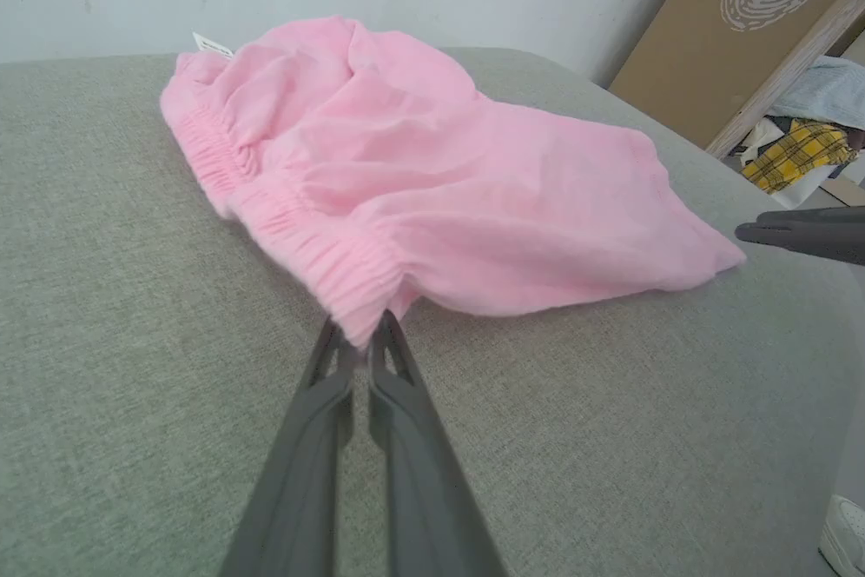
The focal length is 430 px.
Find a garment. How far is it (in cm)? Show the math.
Position in the image: (831, 96)
Endpoints: (824, 121), (835, 57)
Size in pixels = √((835 − 824)² + (121 − 57)²) = 65 px
Actual size ≈ 13.3 cm
Depth = focal length × actual size / size in pixels = 430 × 13.3 / 65 = 88.0 cm
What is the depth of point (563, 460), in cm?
15.3
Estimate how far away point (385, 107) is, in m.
0.224
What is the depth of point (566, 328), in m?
0.194
